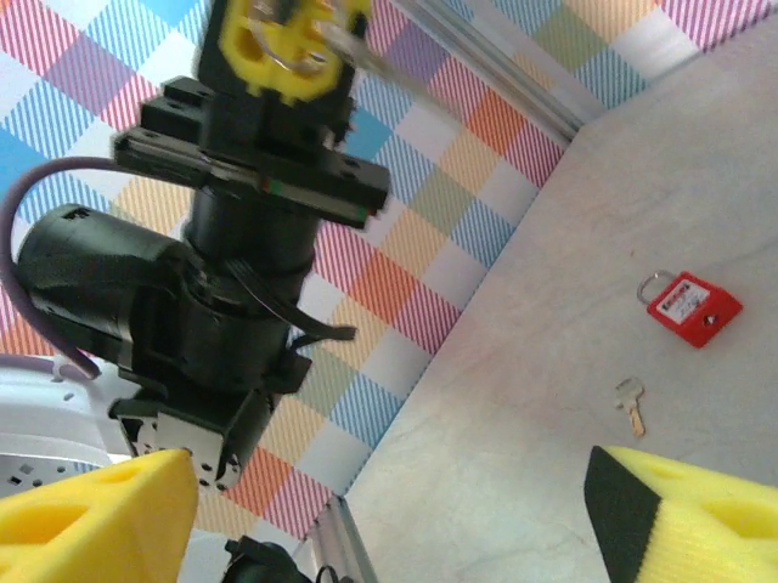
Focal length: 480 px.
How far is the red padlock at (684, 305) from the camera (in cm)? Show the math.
Physical span: about 4.0 cm
Opposite edges: (668, 329), (702, 281)
Span in the image = sqrt((702 - 668)^2 + (329 - 281)^2) = 59 px
Distance from the camera = focal length * physical span / span in the image = 480 * 4.0 / 59 = 32.5 cm
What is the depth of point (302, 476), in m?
0.721
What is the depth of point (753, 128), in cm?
40.6
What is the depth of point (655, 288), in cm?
38.5
